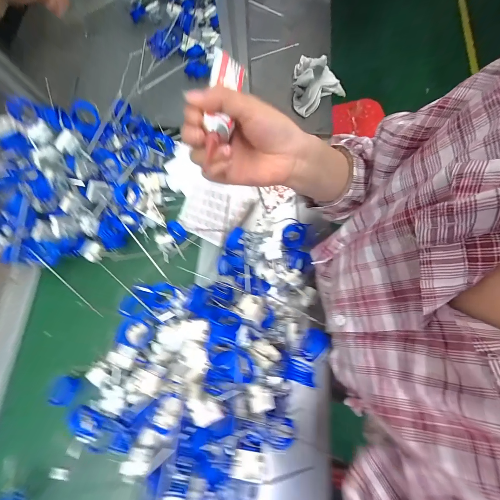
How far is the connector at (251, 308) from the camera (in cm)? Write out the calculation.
Edges: (237, 306), (263, 306)
Real size ≈ 3.8 cm
Size in the image = 263 - 237 = 26 px
Focal length ≈ 240 px
Depth = focal length · real size / size in the image = 240 · 3.8 / 26 = 35.1 cm
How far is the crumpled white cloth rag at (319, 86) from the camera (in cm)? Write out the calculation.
Edges: (305, 55), (305, 118)
Real size ≈ 14.8 cm
Size in the image = 118 - 55 = 63 px
Depth = focal length · real size / size in the image = 240 · 14.8 / 63 = 56.4 cm
